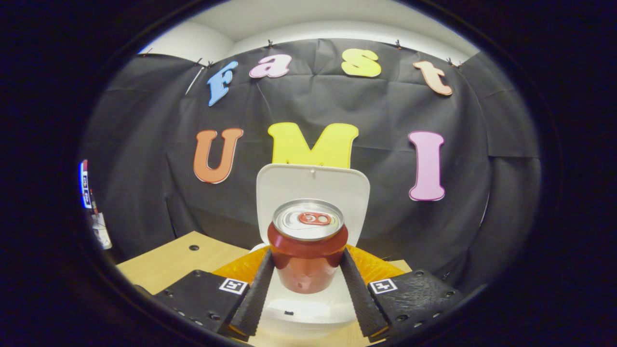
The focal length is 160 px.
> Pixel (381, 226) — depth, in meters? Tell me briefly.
I'd say 0.522 m.
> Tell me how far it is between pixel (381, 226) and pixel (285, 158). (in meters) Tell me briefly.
roughly 0.477 m
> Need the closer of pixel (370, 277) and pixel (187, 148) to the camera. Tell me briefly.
Pixel (370, 277) sits closer.
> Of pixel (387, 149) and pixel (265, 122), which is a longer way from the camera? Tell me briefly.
Pixel (265, 122) is deeper.
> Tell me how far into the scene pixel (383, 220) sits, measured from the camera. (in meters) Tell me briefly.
Maybe 0.519 m.
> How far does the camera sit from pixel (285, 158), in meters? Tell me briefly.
Its depth is about 0.589 m.
